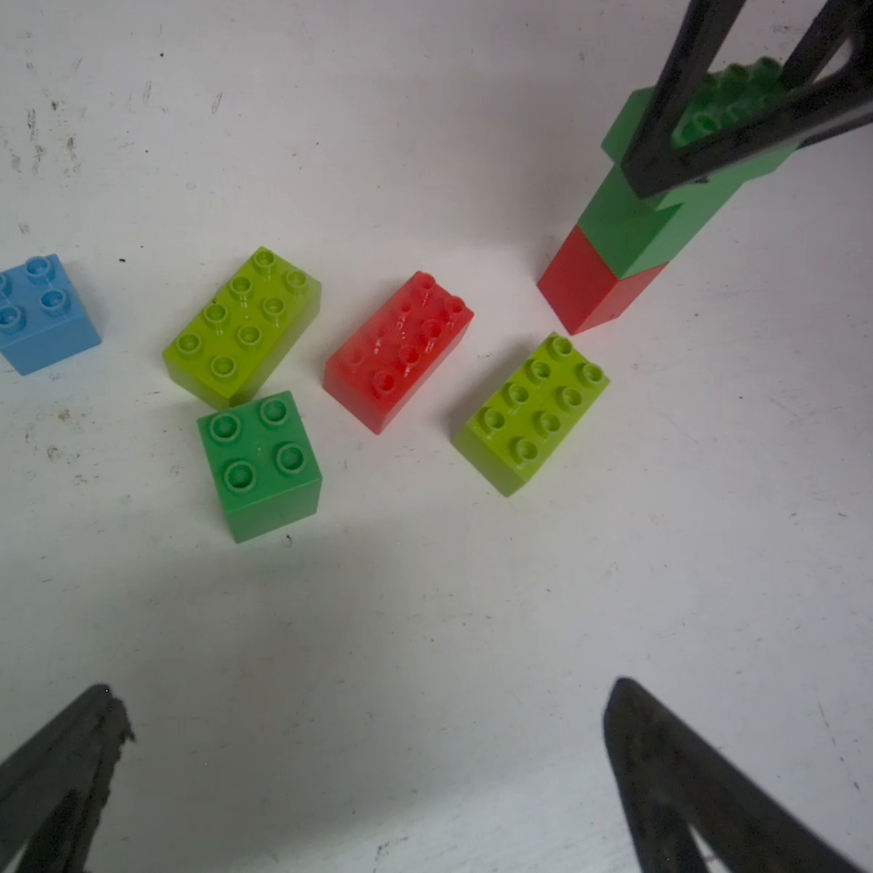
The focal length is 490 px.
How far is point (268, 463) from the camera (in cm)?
15.3
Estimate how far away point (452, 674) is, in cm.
17.3
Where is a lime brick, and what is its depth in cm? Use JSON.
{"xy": [239, 327], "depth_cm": 19.4}
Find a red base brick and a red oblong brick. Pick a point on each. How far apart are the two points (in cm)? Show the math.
Red base brick: pixel (581, 284), depth: about 22.3 cm
Red oblong brick: pixel (396, 352), depth: about 20.0 cm
Gap across the image: about 9.2 cm
Depth gap = 22.3 - 20.0 = 2.3 cm
Straight-line distance = sqrt(gap across the image^2 + depth gap^2) = sqrt(9.2^2 + 2.3^2) = 9.5 cm
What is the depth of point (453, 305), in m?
0.21
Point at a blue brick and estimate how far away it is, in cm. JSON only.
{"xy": [34, 315], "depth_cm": 18.3}
